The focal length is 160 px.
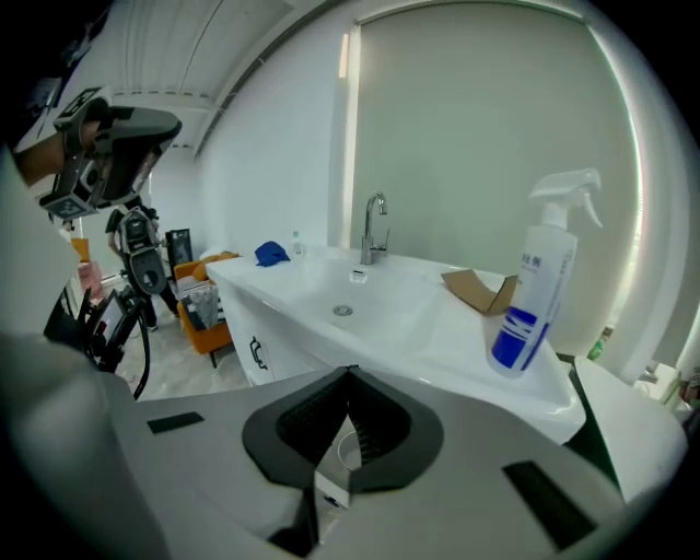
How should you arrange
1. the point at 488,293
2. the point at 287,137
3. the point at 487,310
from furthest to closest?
1. the point at 287,137
2. the point at 488,293
3. the point at 487,310

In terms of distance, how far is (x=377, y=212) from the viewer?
861 millimetres

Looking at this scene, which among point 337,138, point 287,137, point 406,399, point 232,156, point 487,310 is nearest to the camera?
point 406,399

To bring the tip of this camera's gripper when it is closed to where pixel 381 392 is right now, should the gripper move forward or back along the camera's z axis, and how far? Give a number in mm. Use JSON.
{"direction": "back", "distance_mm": 35}

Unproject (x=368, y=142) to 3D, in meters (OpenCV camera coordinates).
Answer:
(0.106, -0.792, 0.772)

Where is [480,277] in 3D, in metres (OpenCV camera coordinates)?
(0.435, -0.010, 0.456)

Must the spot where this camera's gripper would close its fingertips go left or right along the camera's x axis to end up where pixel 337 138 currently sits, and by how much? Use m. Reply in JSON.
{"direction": "left", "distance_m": 0.059}

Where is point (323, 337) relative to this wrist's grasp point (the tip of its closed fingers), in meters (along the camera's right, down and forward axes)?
(-0.029, 0.024, 0.105)

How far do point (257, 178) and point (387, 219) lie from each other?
1107mm

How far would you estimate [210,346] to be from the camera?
0.937 meters

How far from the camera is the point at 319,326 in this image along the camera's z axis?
0.222 m

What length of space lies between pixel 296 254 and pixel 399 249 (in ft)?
1.808

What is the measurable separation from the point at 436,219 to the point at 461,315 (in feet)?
1.925

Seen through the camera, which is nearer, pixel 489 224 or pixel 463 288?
pixel 463 288

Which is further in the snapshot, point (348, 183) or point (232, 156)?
point (232, 156)

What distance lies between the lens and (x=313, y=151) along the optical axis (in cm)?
75.7

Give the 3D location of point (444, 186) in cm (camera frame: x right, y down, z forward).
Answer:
(45.3, -44.8, 65.0)

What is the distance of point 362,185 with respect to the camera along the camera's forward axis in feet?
2.831

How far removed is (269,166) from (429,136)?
106.5cm

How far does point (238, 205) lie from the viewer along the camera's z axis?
4.436 ft

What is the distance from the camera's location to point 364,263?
65.8 cm

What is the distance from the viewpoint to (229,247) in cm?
169.3

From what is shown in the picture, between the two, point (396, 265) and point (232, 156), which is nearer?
point (396, 265)

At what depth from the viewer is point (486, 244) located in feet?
2.032

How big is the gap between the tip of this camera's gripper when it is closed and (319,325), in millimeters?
123

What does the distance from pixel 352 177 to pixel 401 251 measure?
20.70 inches

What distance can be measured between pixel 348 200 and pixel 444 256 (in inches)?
24.32
